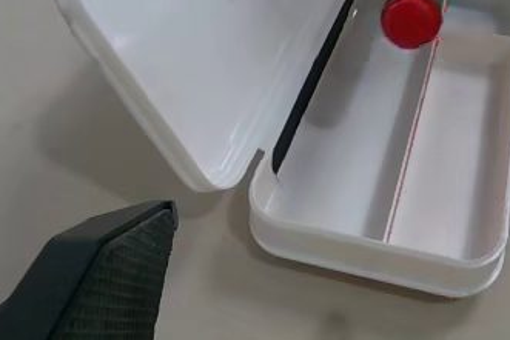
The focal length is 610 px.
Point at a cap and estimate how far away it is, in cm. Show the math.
Position in the image: (412, 14)
Edges: (381, 20), (441, 20)
Size in pixels = 441 - 381 = 60 px
Actual size: about 2.2 cm
Depth = focal length * actual size / size in pixels = 610 * 2.2 / 60 = 22.4 cm
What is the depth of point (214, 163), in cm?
19.4
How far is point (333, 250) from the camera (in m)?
0.195
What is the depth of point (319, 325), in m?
0.192
